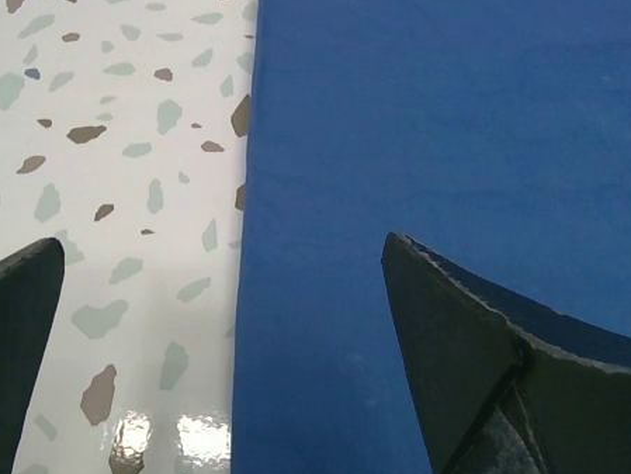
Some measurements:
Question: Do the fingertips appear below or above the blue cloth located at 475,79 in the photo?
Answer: below

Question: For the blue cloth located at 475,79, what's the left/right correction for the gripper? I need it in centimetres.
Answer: 11.8 to the right

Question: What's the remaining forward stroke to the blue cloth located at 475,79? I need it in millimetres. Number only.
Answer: 127

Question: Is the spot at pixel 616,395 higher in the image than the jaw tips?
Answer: no

